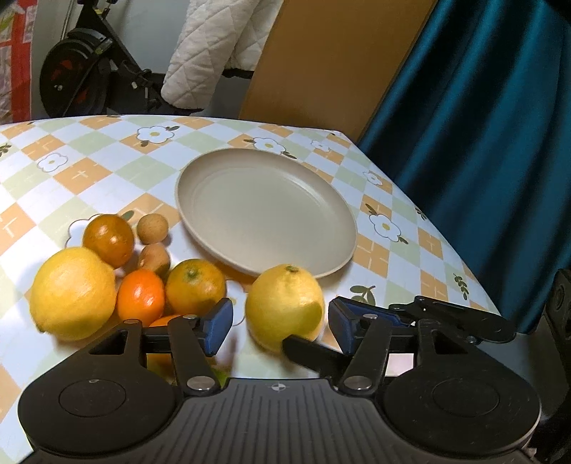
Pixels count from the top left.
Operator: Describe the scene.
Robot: A table with a checked, flowery cloth holds a pale empty plate and a cluster of yellow and orange fruit with a few small brown round items. Black gripper parts reach in from the bottom and right. Behind the table are a brown panel, a white quilted item and a teal curtain.
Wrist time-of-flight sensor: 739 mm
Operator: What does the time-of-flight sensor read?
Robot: 739 mm
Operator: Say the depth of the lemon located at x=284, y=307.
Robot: Looks like 15.5 cm.
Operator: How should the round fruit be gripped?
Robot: Gently, to avoid bruising it.
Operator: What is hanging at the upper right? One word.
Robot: Curtain
